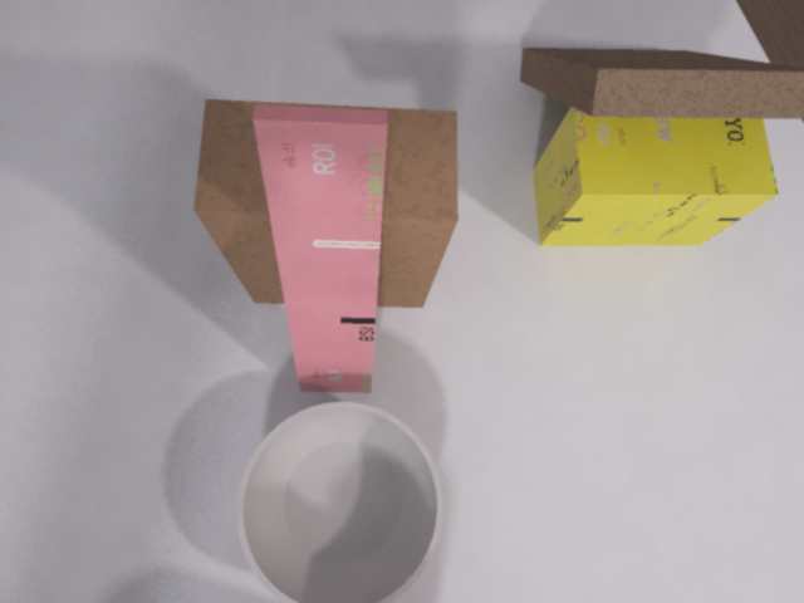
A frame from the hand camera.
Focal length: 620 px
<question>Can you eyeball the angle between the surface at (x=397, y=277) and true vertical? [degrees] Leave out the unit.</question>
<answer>0</answer>
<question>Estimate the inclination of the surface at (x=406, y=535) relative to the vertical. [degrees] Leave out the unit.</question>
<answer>36</answer>
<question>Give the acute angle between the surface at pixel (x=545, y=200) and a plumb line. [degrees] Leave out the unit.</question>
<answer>0</answer>
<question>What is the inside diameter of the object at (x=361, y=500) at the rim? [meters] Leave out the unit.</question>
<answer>0.109</answer>
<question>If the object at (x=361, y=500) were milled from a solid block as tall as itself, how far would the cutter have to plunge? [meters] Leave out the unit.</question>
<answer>0.042</answer>
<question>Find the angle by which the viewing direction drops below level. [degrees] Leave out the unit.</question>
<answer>75</answer>
